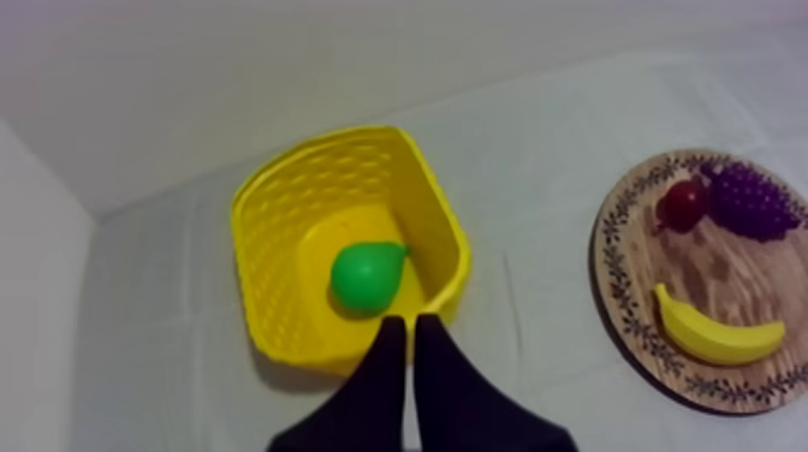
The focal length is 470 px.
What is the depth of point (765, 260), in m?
0.414
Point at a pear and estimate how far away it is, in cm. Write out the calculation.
Pixel: (367, 273)
Edge pixels: (369, 242), (369, 315)
Apparent span = 315 - 242 = 73 px
Physical span ~ 7.3 cm
Depth = focal length * physical span / apparent span = 470 * 7.3 / 73 = 47.0 cm
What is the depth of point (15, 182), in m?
0.464
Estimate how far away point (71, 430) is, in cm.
43.8
